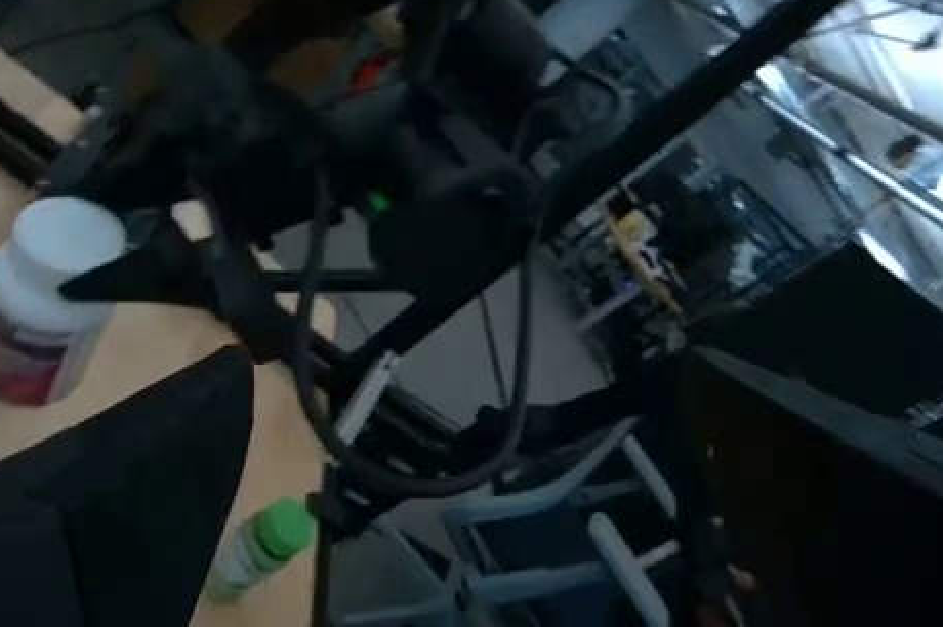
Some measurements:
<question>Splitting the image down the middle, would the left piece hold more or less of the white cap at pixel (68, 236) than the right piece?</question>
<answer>More.</answer>
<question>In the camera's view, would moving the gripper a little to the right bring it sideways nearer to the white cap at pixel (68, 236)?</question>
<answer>No.</answer>
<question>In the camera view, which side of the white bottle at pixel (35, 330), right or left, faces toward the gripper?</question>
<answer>Right.</answer>
